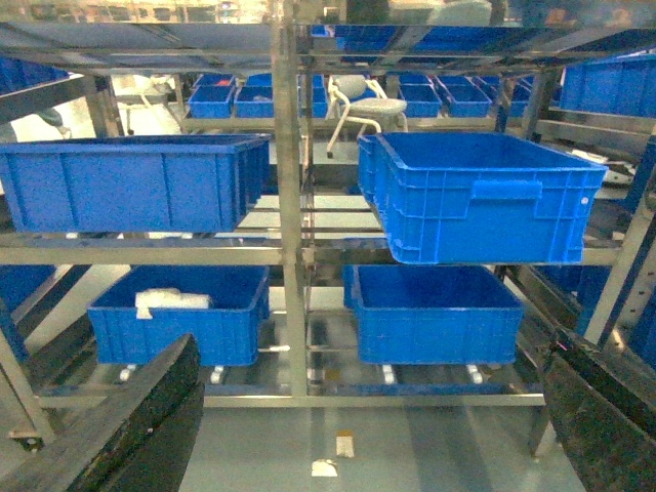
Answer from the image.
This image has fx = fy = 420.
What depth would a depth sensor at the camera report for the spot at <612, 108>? I'd say 114.6 cm.
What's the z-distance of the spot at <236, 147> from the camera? Estimated at 79.0 cm.
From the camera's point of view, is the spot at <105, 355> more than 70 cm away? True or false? True
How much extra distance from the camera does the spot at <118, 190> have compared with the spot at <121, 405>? The spot at <118, 190> is 72.4 cm farther back.
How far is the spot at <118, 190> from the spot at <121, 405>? 83.3 cm
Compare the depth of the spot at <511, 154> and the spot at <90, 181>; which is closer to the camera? The spot at <90, 181> is the nearer one.
